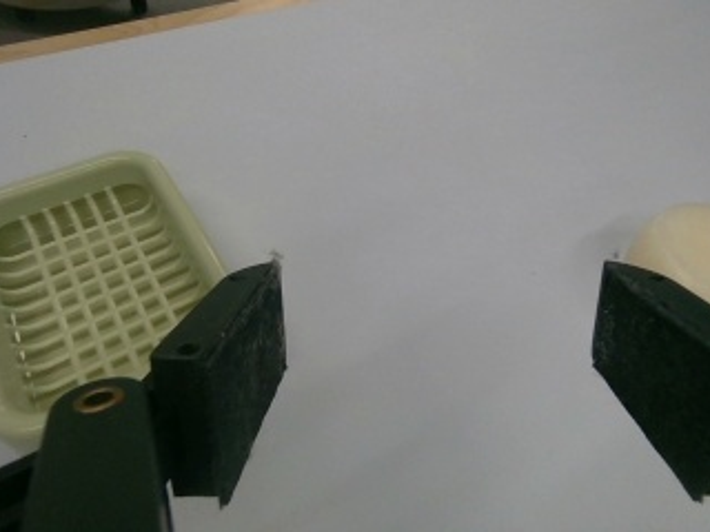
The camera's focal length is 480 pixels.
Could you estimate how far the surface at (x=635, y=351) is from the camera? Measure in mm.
~84 millimeters
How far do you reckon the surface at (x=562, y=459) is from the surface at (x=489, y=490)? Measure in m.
~0.031 meters
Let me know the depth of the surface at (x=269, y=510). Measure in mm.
~164 millimeters
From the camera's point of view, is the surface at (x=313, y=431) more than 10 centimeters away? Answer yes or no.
yes
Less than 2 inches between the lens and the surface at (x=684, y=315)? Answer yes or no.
no
